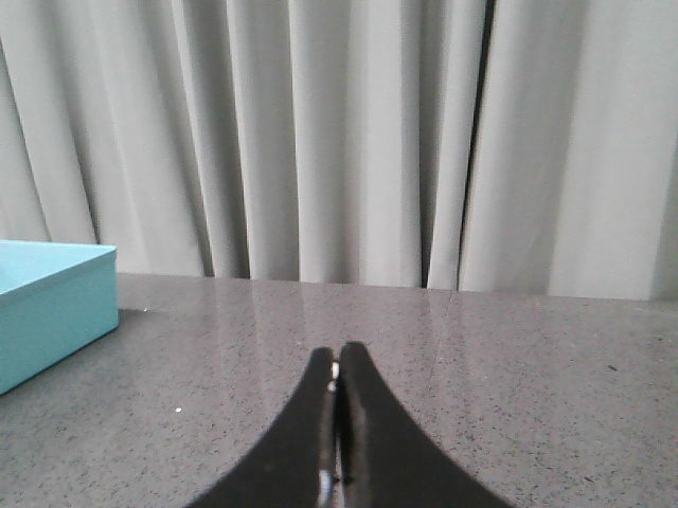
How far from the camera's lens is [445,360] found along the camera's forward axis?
53.9 centimetres

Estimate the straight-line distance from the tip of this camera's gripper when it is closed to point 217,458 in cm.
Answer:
33.5

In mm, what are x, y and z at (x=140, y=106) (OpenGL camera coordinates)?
(-291, 202, -781)

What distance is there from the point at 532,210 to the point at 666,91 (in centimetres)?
19.9

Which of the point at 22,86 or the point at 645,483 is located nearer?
the point at 645,483

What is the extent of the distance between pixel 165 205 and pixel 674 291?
0.729 meters

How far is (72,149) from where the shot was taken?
860 mm

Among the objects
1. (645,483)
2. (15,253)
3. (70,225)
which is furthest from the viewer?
(70,225)

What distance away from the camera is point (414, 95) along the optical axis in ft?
2.232

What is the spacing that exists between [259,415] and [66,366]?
0.810ft

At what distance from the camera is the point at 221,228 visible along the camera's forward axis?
2.721ft

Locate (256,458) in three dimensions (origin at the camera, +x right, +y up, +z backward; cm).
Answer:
(-1.1, -3.0, -7.2)

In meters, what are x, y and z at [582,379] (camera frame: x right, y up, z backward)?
(0.230, -0.129, -0.492)

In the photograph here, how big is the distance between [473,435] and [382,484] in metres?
0.390

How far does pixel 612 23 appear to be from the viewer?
603 mm

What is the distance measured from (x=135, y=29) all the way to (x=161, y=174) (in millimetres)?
209

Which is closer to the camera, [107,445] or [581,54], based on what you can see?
[107,445]

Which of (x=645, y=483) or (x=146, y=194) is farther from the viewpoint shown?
(x=146, y=194)

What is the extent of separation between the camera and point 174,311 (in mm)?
702

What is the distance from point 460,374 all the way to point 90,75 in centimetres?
70.1

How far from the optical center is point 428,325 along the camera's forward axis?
24.35 inches

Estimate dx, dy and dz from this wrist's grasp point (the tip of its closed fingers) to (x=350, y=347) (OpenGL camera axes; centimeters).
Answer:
(0.0, 0.9, 0.3)

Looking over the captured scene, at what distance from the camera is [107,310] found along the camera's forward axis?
2.090 feet

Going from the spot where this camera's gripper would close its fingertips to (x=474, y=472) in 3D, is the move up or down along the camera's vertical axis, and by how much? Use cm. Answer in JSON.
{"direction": "down", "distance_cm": 13.5}

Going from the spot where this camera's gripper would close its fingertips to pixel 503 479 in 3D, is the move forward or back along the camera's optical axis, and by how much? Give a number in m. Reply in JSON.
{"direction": "forward", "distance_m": 0.254}

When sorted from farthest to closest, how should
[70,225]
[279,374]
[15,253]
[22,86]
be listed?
[70,225] → [22,86] → [15,253] → [279,374]

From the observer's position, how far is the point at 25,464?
16.29 inches
